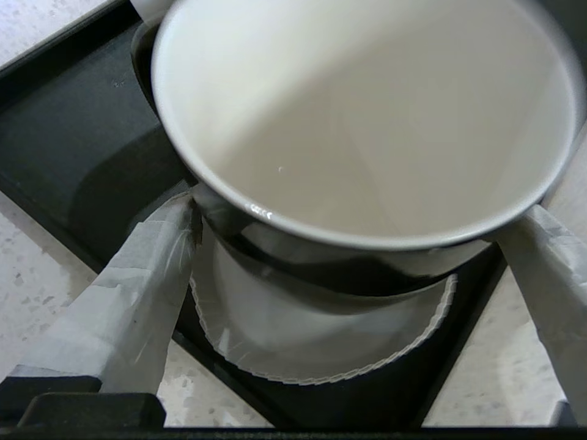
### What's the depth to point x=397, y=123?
The camera is 12.7 cm from point x=397, y=123.

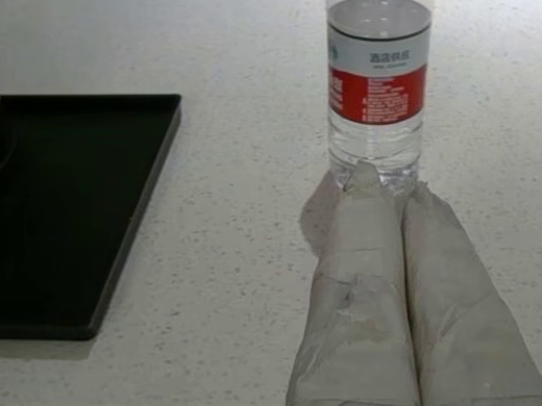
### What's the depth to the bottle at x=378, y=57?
The camera is 40.0 cm from the bottle at x=378, y=57.

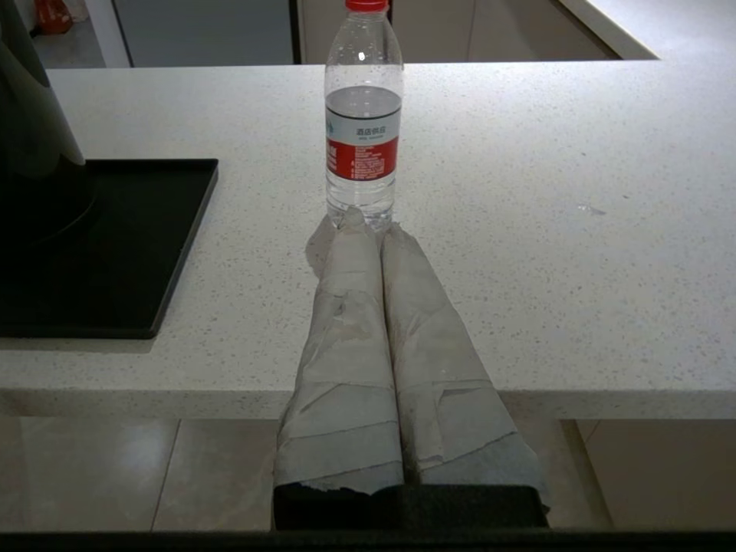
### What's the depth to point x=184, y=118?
The camera is 63.7 cm from point x=184, y=118.

